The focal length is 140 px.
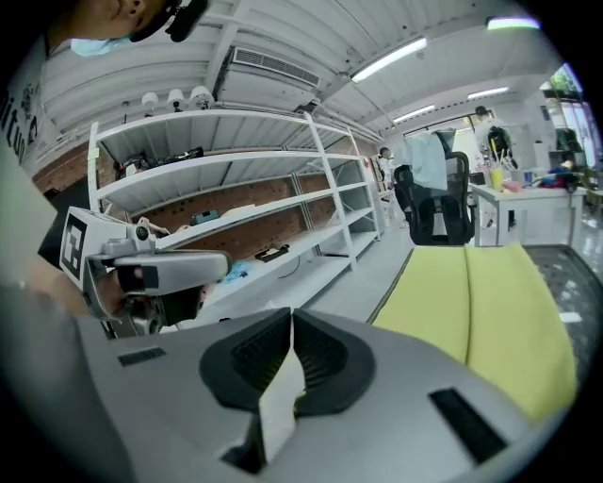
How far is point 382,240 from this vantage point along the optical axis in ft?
7.36

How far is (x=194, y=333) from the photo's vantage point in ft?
0.20

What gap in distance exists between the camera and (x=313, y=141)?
1.91m

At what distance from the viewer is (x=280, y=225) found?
1.86 metres

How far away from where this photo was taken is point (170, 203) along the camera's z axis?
1.07m

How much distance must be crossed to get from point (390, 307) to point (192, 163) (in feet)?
3.76

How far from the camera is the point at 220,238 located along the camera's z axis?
4.656 ft

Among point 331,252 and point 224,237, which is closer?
point 224,237

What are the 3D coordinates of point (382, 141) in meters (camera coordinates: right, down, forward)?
(3.186, -3.580, 4.021)

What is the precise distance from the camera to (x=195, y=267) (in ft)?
0.35

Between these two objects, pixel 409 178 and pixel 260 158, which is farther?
pixel 260 158

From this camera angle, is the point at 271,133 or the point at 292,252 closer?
the point at 292,252

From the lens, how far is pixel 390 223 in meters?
2.96

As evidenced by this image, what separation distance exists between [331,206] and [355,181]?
615mm

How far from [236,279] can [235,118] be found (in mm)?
1294

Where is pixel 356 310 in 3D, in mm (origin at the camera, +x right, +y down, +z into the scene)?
(537, 590, 1083)

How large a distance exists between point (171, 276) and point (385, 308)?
0.38m
